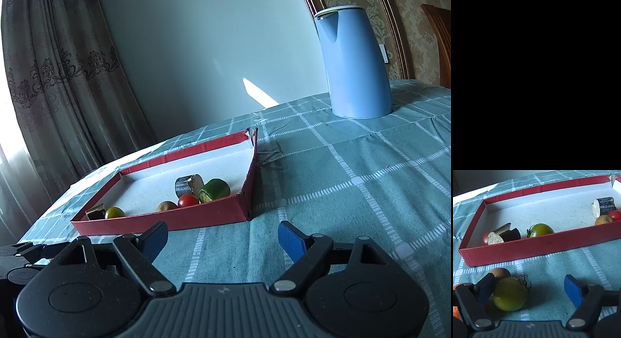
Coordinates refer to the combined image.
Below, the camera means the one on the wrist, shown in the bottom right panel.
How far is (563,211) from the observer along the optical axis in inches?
11.36

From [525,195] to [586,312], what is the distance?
1.021 ft

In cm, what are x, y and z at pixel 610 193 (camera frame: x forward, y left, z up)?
(31.5, -16.8, 13.3)

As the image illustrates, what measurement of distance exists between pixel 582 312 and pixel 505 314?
0.10 metres

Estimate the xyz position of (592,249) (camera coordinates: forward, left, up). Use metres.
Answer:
(0.203, -0.073, 0.005)

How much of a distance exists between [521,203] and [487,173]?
920 mm

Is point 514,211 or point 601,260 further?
point 514,211

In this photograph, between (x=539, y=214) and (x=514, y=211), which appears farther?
(x=514, y=211)

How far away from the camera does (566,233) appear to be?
18.7cm

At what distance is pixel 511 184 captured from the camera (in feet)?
1.69

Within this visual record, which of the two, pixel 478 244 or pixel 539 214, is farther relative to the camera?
pixel 539 214

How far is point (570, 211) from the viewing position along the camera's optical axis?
0.28m

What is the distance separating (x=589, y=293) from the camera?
92 mm

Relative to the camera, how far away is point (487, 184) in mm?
1108

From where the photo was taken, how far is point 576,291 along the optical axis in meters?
0.11

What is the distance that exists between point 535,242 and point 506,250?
1.46 inches

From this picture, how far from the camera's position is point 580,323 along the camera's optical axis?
0.06m
